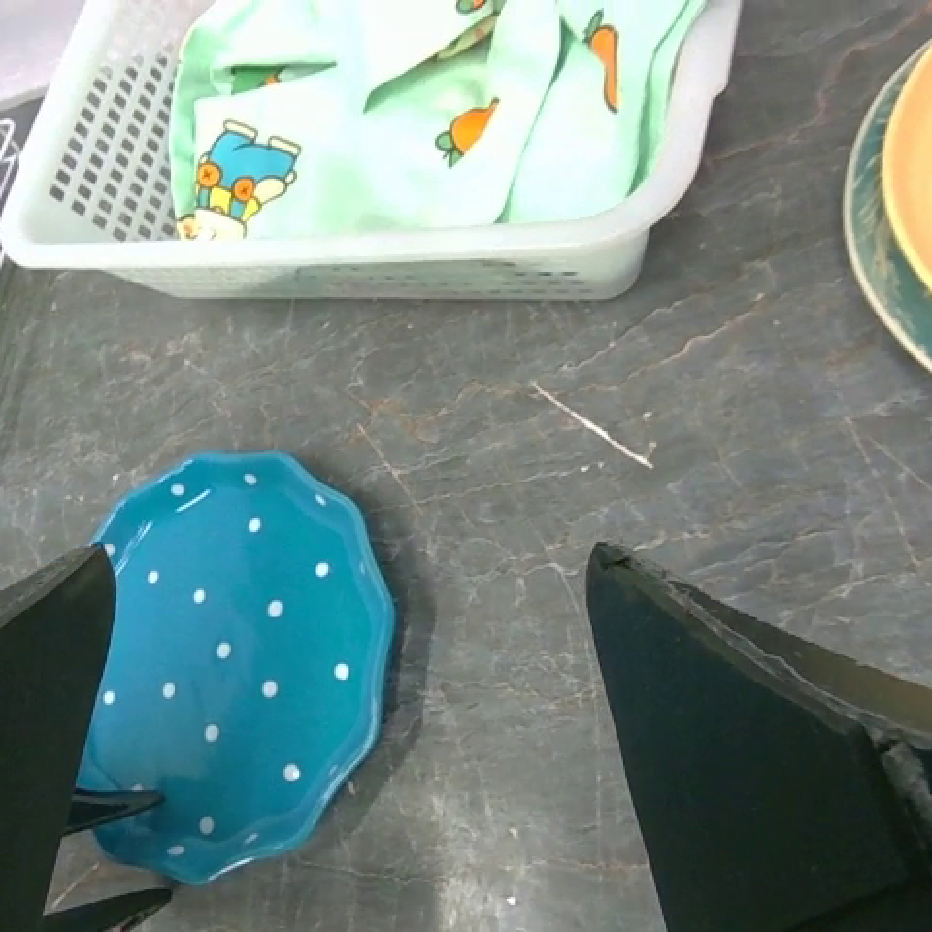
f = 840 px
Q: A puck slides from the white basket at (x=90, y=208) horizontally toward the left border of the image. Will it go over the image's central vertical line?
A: no
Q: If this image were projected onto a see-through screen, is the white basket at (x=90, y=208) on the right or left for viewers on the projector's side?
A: left
